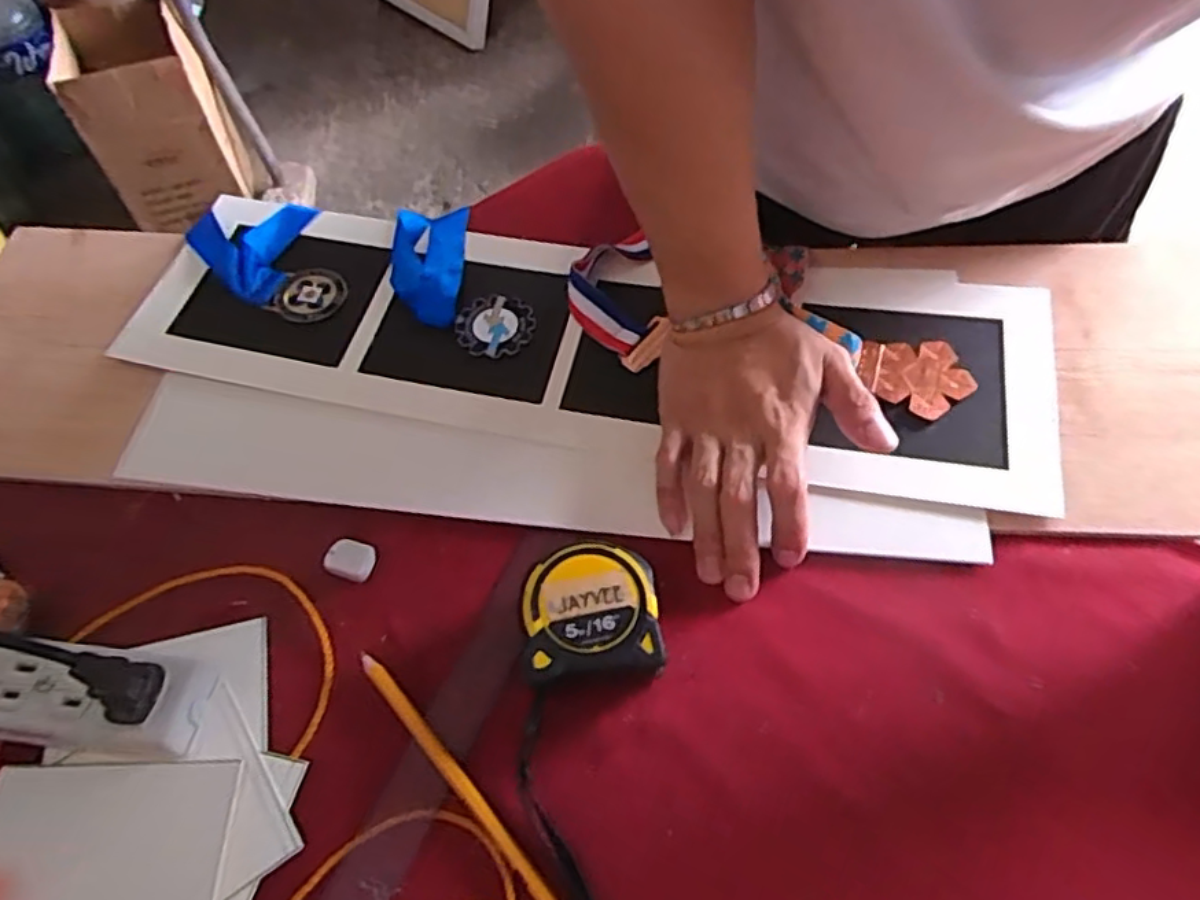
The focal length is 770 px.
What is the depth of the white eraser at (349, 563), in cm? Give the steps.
Opposite edges: (326, 551), (374, 567)
Real size ≈ 2.7 cm
Size in the image = √((374 - 326)² + (567 - 551)²) = 51 px
Depth = focal length · real size / size in the image = 770 · 2.7 / 51 = 40.8 cm
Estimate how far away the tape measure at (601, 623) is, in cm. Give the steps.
Opposite edges: (519, 610), (659, 610)
Real size ≈ 6.8 cm
Size in the image = 659 - 519 = 140 px
Depth = focal length · real size / size in the image = 770 · 6.8 / 140 = 37.4 cm
